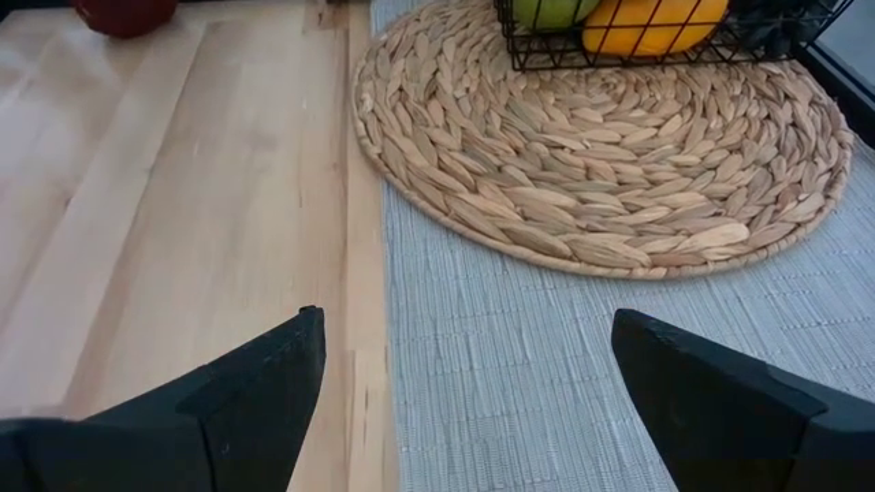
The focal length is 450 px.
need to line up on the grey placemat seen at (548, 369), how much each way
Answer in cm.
Right: 4.8 cm; down: 8.2 cm
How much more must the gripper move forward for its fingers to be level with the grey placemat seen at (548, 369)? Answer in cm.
About 9.5 cm
